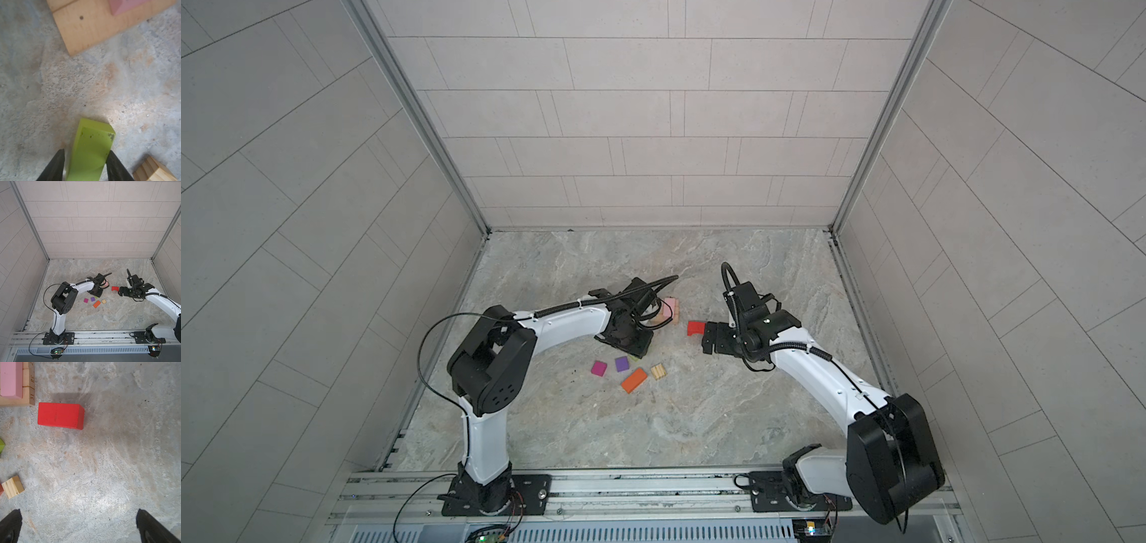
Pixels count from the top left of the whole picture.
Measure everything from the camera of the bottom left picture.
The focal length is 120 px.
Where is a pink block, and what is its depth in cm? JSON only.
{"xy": [11, 376], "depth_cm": 18.0}
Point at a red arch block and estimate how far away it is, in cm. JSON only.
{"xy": [60, 415], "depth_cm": 16.2}
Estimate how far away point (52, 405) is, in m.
0.164
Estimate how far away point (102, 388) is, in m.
0.172
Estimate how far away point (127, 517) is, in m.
0.177
